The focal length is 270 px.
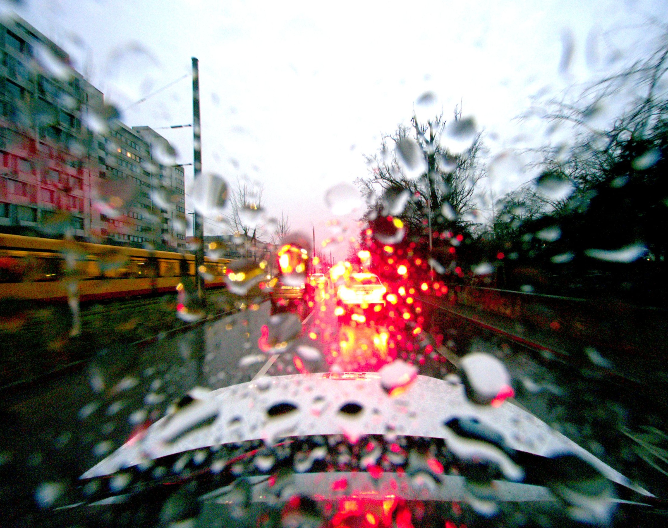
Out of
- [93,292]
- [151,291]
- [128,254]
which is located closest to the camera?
[93,292]

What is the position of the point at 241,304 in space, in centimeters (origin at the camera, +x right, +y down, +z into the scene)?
(-410, 179, 1219)

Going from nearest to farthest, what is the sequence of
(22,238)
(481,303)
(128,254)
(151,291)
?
(481,303) → (22,238) → (128,254) → (151,291)

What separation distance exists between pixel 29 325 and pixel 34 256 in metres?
4.11

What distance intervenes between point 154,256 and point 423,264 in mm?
18605

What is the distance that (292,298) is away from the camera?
1183cm

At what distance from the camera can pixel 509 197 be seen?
34.4ft

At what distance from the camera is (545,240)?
964 centimetres

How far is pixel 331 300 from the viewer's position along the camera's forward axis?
925cm

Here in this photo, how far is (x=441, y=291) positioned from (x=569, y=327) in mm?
7573

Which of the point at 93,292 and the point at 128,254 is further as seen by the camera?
the point at 128,254

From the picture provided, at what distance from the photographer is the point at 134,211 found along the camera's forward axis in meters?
65.2

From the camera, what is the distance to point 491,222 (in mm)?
10886

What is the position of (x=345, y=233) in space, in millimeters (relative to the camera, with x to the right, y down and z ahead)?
(2869, -7400, 67356)

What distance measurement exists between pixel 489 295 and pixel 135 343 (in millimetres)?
9661

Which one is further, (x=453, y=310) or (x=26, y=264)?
(x=26, y=264)

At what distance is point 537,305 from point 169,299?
55.6ft

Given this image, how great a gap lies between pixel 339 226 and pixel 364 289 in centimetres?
5876

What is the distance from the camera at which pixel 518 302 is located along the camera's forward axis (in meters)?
7.14

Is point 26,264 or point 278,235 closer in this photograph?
point 26,264

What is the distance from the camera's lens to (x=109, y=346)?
5.55 meters

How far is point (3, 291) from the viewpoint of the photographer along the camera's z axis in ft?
32.1

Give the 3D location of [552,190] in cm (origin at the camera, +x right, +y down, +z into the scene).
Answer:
(669, -222, 817)
